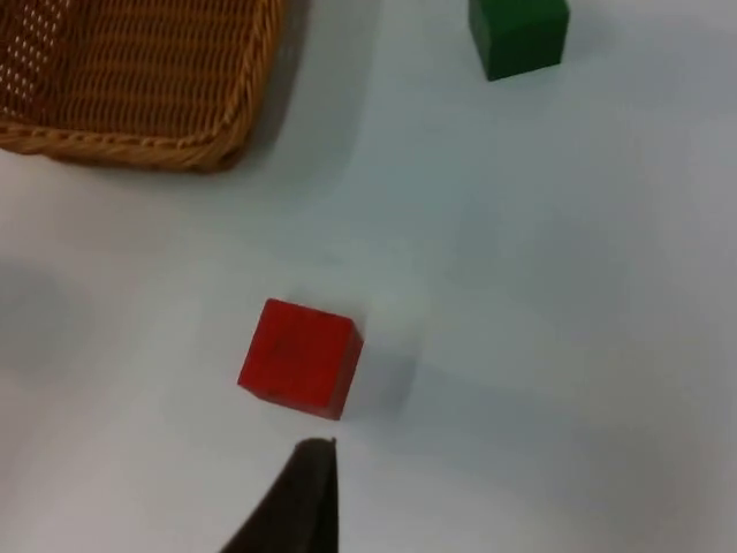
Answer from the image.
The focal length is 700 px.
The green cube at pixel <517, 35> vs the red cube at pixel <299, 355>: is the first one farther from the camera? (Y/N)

Y.

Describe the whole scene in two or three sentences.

The view looks down on a pale, mostly bare surface with soft shadows. A red cube lies near the middle, a green cube is partly cut off by the top edge, and part of a brown wicker basket fills the top-left corner. A dark, pointed part, probably the gripper's, pokes in from the bottom.

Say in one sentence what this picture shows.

A red cube, a green cube and a brown wicker basket sit on a pale surface, with a dark gripper part at the bottom edge.

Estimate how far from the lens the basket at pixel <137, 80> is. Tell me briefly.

Looking through the camera, the basket at pixel <137, 80> is about 47.6 cm away.

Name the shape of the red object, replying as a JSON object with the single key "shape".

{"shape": "cube"}

